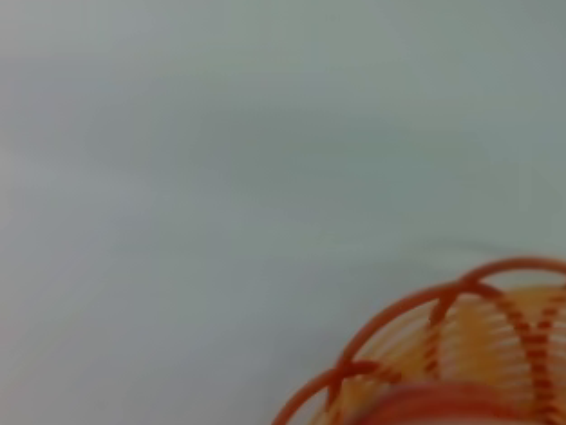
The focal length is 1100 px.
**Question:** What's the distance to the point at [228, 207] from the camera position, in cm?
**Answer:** 35.2 centimeters or so.

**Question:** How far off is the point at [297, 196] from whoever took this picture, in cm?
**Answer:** I'd estimate 35.1 centimeters.

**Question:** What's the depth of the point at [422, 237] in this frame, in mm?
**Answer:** 336 millimeters from the camera.

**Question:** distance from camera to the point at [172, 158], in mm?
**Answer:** Maybe 365 millimeters.

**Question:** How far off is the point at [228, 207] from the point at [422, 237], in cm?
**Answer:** ~6.3 centimeters

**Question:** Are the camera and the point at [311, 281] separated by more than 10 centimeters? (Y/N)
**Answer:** Y.

